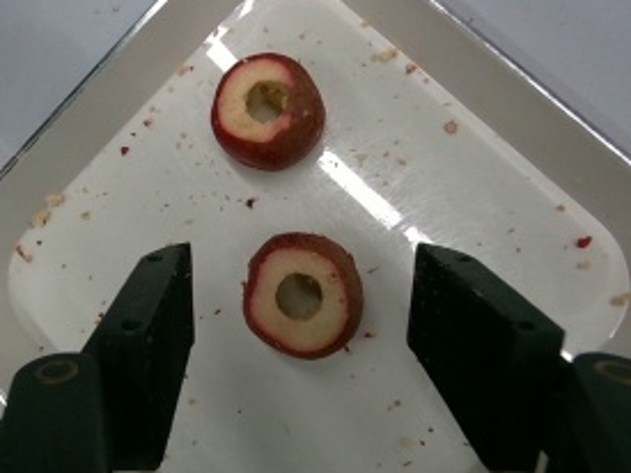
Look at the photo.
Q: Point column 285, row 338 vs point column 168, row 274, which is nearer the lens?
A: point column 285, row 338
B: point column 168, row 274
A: B
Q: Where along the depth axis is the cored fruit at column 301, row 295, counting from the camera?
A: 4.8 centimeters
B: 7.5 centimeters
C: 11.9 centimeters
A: C
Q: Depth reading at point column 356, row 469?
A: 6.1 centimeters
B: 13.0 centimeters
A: B
